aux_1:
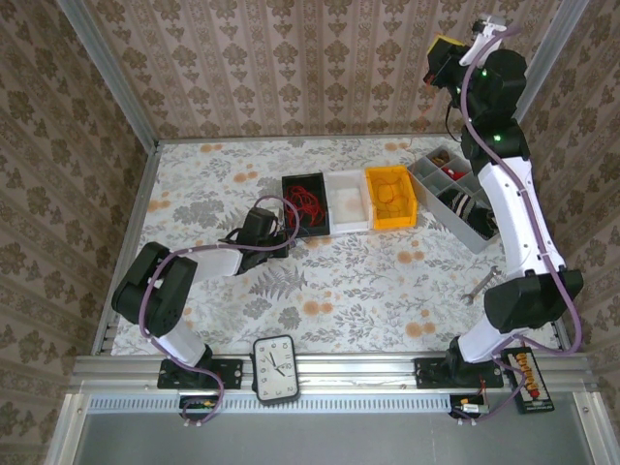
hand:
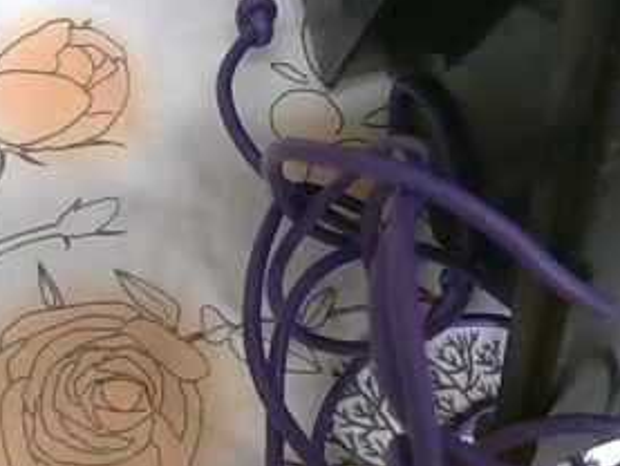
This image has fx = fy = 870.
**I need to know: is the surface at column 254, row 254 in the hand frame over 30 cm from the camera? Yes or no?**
no

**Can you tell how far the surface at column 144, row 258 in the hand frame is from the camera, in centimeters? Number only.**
11.2

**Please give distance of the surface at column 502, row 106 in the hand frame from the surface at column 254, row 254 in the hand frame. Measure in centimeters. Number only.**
4.5

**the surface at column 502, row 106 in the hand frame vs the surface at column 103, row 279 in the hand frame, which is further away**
surface at column 103, row 279 in the hand frame

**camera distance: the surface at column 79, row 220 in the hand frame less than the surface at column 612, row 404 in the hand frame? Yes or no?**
no

